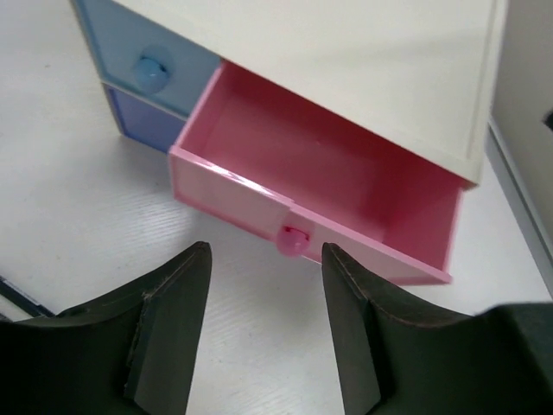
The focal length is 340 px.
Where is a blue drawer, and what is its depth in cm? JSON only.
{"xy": [143, 52], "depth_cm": 17.9}
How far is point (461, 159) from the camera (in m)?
0.186
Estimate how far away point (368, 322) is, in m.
0.075
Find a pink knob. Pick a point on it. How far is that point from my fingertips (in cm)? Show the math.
Where the fingertips would meet: at (265, 249), depth ~ 14.9 cm
Pink knob: at (292, 240), depth ~ 18.7 cm
Forward = object depth - fingertip depth = 18.7 - 14.9 = 3.8 cm
Right of the fingertips ~ 1.3 cm
Down from the fingertips ~ -0.1 cm
Distance = sqrt(forward**2 + right**2 + down**2) = sqrt(3.8**2 + 1.3**2 + (-0.1)**2) = 4.0 cm
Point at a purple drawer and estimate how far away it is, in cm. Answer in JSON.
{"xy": [138, 128], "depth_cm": 27.3}
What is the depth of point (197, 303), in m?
0.126
